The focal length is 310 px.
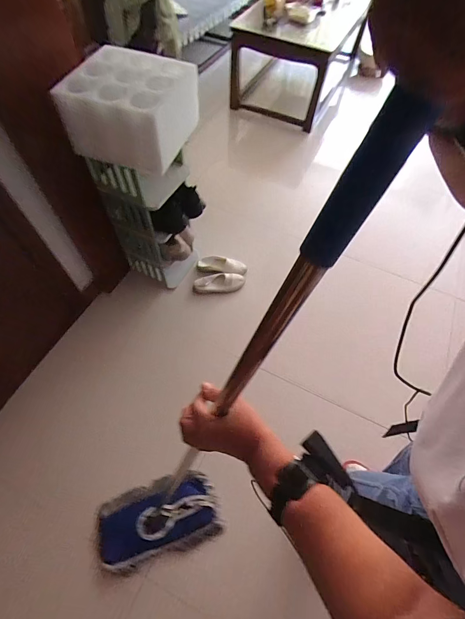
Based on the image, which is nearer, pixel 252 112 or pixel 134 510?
pixel 134 510

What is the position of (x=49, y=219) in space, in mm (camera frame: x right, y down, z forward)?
(-653, -322, 1095)

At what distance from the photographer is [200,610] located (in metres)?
0.989

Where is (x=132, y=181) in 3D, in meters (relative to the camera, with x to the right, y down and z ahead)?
(-0.332, -0.425, 1.018)

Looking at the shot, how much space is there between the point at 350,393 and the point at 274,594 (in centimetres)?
74.2

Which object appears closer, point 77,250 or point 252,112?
point 77,250

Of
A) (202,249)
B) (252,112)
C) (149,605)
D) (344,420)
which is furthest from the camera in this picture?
(252,112)

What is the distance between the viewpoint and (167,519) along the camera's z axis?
1.058 meters

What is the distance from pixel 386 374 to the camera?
4.024ft

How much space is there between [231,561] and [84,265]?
126.2 centimetres

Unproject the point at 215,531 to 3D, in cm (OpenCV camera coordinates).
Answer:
(-5.9, 76.9, 106.0)

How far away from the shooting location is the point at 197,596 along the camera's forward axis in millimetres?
997

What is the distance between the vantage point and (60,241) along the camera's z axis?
46.23 inches

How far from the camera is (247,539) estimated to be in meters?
1.057

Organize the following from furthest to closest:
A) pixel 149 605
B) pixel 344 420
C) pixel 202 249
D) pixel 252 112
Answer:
pixel 252 112, pixel 202 249, pixel 344 420, pixel 149 605

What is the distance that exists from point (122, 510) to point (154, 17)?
2.554 meters

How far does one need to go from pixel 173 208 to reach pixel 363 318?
0.853 metres

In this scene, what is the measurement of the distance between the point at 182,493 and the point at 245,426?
2.876 ft

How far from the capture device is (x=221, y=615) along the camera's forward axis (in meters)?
0.987

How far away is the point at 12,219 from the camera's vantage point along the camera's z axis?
104.1cm

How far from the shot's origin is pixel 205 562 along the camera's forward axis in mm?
1029

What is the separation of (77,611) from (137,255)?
136.6 cm

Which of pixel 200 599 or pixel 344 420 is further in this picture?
pixel 344 420
